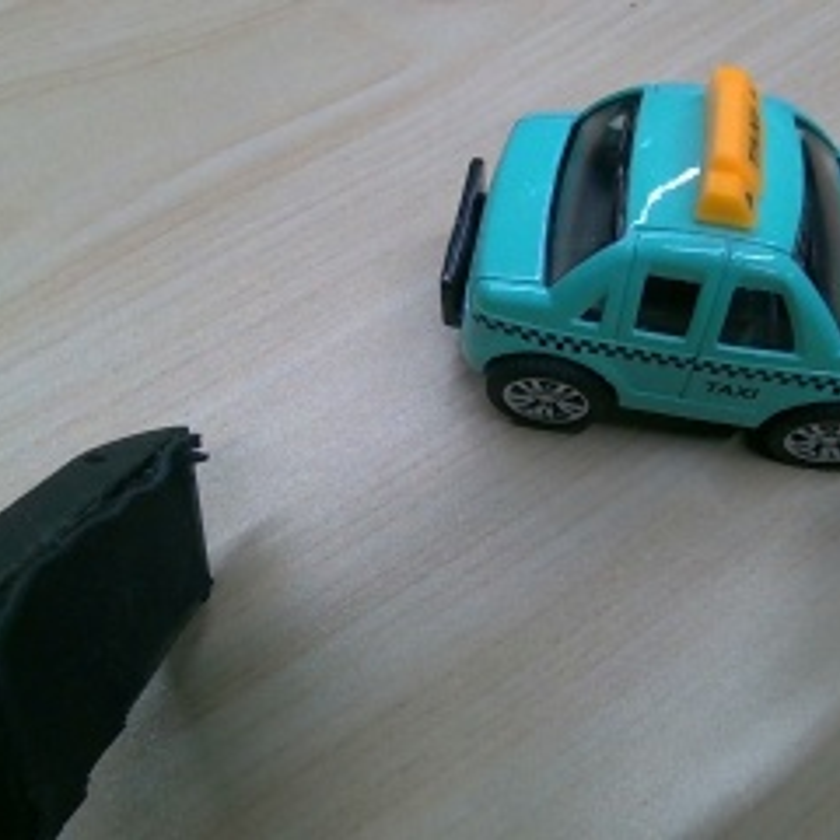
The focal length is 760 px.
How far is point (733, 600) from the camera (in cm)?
9.8
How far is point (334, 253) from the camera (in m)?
0.12
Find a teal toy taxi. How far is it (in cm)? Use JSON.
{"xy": [708, 271], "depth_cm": 8.6}
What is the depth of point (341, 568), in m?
0.10
